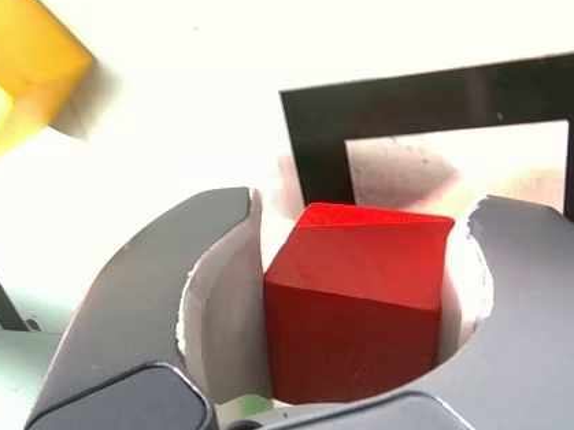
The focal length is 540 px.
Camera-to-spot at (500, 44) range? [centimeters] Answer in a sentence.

The spot at (500, 44) has a depth from the camera of 14.4 cm.

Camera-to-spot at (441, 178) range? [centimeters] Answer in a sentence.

The spot at (441, 178) has a depth from the camera of 16.6 cm.

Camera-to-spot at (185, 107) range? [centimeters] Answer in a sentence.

The spot at (185, 107) has a depth from the camera of 17.9 cm.

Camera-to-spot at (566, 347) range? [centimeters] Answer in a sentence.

The spot at (566, 347) has a depth from the camera of 6.9 cm.

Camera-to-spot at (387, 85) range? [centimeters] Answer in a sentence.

The spot at (387, 85) has a depth from the camera of 15.7 cm.

